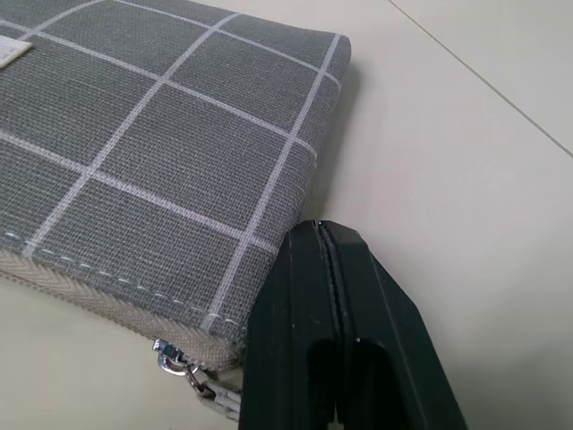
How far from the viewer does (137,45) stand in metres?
0.110

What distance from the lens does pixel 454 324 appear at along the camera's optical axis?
0.094m

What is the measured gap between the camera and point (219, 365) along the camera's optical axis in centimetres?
7.7

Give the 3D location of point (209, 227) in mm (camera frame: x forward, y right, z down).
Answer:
(81, -16, 3)

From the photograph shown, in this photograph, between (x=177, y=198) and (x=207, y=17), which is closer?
(x=177, y=198)

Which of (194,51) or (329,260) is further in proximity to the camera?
(194,51)

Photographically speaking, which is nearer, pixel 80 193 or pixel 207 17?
pixel 80 193

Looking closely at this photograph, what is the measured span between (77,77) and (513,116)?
16.7 centimetres

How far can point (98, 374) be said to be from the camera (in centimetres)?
8.0

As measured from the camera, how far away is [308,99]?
11.4 centimetres

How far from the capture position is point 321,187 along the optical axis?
120mm

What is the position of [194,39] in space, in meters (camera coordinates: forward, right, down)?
(0.118, -0.029, -0.059)

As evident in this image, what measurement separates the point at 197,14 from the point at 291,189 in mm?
84

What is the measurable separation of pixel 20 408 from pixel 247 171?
7.4cm

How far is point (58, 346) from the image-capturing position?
3.24 inches

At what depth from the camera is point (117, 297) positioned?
71mm

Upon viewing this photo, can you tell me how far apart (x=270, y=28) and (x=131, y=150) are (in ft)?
0.266

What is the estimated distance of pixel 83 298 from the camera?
0.075 m

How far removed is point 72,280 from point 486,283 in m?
0.107

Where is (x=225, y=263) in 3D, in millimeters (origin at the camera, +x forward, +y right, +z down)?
(77, -12, 11)

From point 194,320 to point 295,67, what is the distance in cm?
9.1
